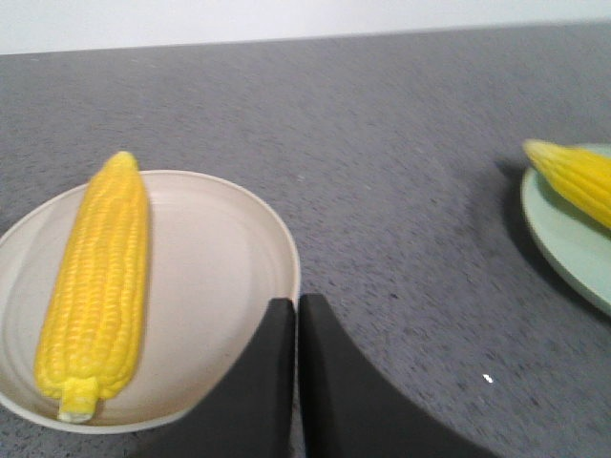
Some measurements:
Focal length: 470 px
what is distance of pixel [65, 298] to the camera
1: 12.9 centimeters
2: 6.8 centimeters
3: 24.6 centimeters
4: 46.9 centimeters
-> 3
Depth difference? pixel [564, 98] vs. pixel [378, 394].
1: 45.1 centimeters
2: 20.8 centimeters
-> 1
i need the depth for pixel [131, 292]
1: 26.1 centimeters
2: 123.6 centimeters
3: 56.8 centimeters
4: 12.0 centimeters
-> 1
